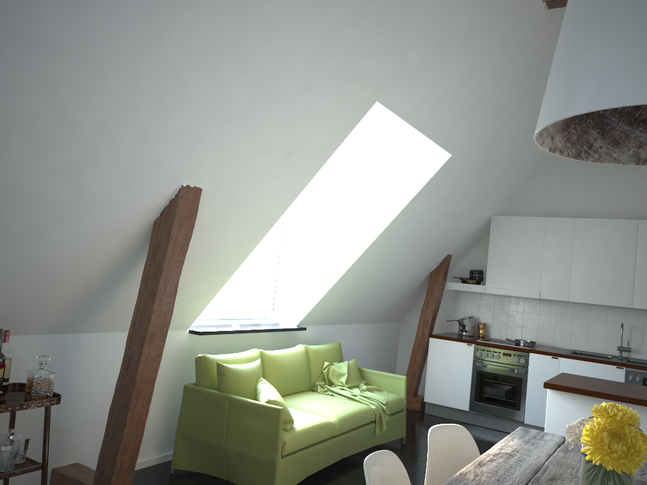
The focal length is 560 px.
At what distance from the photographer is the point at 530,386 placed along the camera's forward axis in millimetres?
5848

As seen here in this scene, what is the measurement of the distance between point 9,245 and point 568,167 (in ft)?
19.5

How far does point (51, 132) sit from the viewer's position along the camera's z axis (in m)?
2.33

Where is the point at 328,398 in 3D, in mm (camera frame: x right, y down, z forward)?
(39, 1290, 4640)

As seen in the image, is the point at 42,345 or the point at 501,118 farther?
the point at 501,118

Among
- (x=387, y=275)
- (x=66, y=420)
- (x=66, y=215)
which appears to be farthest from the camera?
(x=387, y=275)

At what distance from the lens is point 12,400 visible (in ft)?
8.74

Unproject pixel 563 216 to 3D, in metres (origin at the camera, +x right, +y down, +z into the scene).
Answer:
(2.81, -0.31, 6.56)

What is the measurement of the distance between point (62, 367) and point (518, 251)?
485cm

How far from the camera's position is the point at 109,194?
2763mm

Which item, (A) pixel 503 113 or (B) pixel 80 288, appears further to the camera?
(A) pixel 503 113

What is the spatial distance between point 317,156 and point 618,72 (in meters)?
2.28

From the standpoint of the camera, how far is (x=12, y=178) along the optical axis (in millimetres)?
2372

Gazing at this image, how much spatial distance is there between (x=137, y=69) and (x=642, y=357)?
5.89 meters

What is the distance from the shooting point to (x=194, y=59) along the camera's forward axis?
2490 millimetres

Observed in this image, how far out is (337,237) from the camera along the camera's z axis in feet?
17.3

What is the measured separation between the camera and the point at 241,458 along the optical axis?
3.60 m

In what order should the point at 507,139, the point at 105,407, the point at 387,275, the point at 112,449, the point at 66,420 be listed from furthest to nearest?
the point at 387,275 > the point at 507,139 > the point at 105,407 > the point at 66,420 > the point at 112,449

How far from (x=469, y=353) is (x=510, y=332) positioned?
32.3 inches

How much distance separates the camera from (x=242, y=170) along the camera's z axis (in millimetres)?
3245

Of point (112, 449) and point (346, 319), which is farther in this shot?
point (346, 319)

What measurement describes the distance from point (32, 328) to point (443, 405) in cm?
456

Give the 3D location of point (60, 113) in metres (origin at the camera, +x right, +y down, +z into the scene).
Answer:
(-1.07, -0.53, 2.29)
